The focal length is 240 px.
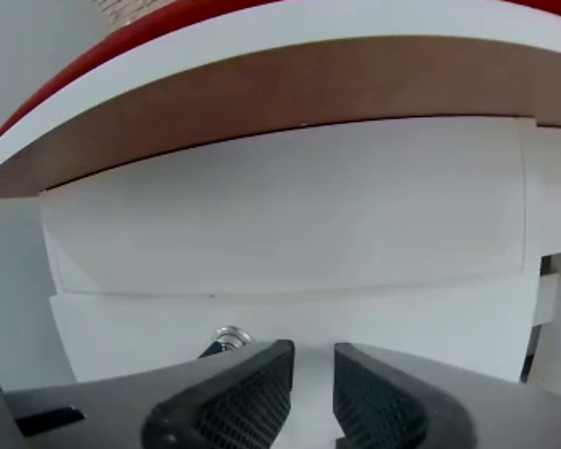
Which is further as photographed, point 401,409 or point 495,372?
point 495,372

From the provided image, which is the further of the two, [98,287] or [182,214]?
[98,287]

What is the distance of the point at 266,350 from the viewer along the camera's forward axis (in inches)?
4.03

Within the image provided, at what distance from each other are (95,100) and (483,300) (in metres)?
0.18

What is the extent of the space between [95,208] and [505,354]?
0.867ft

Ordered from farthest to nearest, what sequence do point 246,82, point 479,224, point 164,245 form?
point 164,245 → point 479,224 → point 246,82

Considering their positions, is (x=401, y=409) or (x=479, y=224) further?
(x=479, y=224)

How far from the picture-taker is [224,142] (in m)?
0.11

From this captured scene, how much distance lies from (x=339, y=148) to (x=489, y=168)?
75 mm

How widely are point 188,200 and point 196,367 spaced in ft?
0.26

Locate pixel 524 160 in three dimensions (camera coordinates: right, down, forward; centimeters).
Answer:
(12.3, -3.4, 8.7)

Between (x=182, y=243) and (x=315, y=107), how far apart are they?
0.09 metres

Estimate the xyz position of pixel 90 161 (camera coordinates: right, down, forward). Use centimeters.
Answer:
(-10.1, -3.3, 11.2)

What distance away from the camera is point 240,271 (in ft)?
0.40

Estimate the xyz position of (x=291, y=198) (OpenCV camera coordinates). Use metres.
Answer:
(0.005, -0.012, 0.111)

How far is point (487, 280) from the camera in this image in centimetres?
9.7

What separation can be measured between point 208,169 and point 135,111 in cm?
5.0

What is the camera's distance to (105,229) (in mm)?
137

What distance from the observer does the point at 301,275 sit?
11.6cm

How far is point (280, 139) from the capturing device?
0.11 metres

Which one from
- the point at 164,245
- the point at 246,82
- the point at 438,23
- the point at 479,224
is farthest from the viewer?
the point at 164,245

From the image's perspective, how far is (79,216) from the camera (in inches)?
5.56

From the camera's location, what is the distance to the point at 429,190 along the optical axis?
9.9cm
